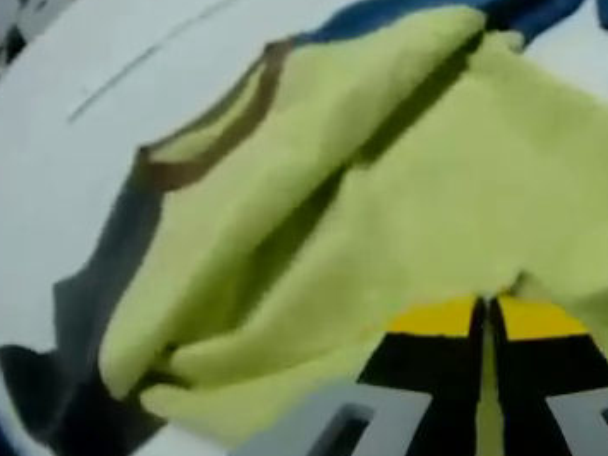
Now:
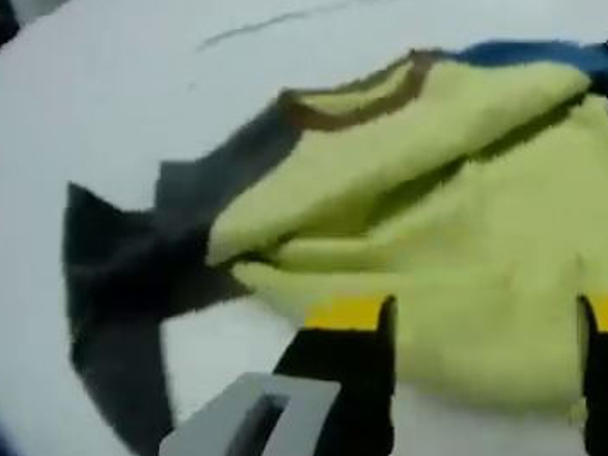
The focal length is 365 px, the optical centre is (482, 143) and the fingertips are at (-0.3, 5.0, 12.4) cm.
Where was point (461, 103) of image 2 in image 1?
[318, 100]
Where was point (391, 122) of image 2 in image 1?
[246, 152]
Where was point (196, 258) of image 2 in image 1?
[108, 393]
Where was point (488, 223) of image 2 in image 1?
[387, 253]
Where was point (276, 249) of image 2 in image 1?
[168, 363]
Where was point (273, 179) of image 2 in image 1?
[143, 272]
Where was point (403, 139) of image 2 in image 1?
[255, 173]
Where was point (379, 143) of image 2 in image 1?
[234, 185]
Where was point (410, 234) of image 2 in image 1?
[290, 301]
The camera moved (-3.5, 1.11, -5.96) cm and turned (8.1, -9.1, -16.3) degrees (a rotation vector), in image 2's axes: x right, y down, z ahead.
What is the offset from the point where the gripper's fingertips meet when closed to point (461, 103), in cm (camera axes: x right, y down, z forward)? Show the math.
In image 1: (318, 100)
Lens distortion: too large to triangulate
Estimated depth ≈ 24.5 cm
Right of the camera = (x - centre x) * depth / focal length = (461 - 482) * 24.5 / 365 = -1.4 cm
Down from the camera = (y - centre y) * depth / focal length = (103 - 143) * 24.5 / 365 = -2.7 cm
From the fingertips = (right, down, depth) - fingertips = (-1.4, -2.7, 24.5) - (-0.3, 5.0, 12.4) = (-1.1, -7.7, 12.1) cm
Is that point where the fingertips would close? no
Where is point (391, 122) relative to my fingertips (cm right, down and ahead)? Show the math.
In image 1: (246, 152)
Lens distortion: too large to triangulate
Estimated depth ≈ 24.2 cm
Right of the camera ≈ -6.2 cm
Down from the camera ≈ -1.4 cm
From the fingertips = (right, down, depth) - fingertips = (-6.2, -1.4, 24.2) - (-0.3, 5.0, 12.4) = (-5.9, -6.4, 11.8) cm
Is that point where the fingertips would close? no
